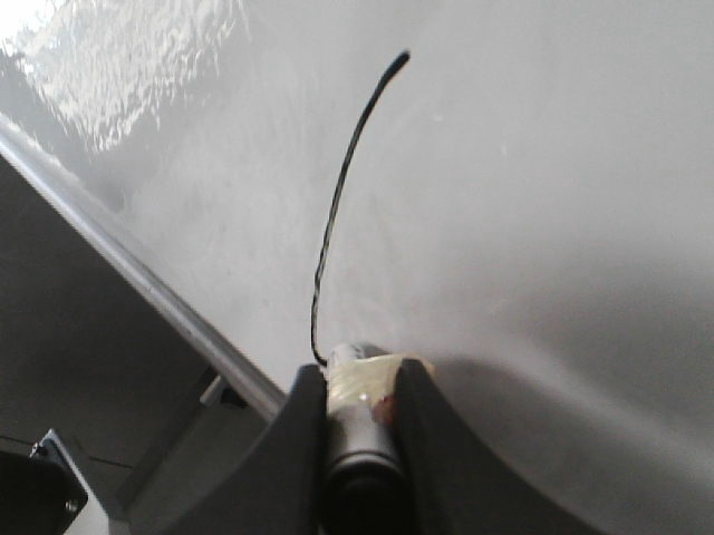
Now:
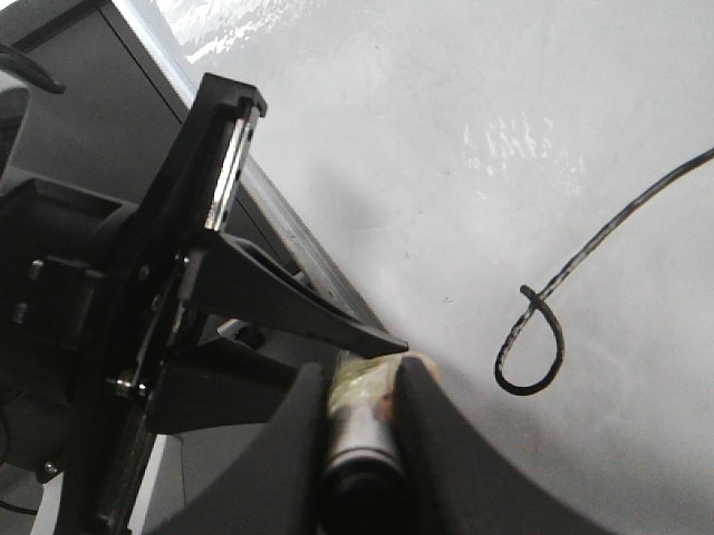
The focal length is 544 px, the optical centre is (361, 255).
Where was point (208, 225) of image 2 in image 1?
moved
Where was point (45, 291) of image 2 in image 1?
moved
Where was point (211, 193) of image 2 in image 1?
moved
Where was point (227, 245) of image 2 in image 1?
moved
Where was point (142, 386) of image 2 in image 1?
moved
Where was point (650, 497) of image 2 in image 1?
hidden
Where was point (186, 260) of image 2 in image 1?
moved
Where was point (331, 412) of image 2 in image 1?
on the gripper
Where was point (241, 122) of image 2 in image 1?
moved
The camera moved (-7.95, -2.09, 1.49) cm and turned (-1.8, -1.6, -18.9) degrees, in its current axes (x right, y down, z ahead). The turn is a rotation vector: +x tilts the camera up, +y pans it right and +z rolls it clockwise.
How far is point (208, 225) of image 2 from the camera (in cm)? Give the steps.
Match in image 1: it moved, so can't triangulate
Depth ≈ 17.9 cm
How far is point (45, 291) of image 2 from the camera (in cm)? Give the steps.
Match in image 1: it moved, so can't triangulate
Depth ≈ 15.7 cm
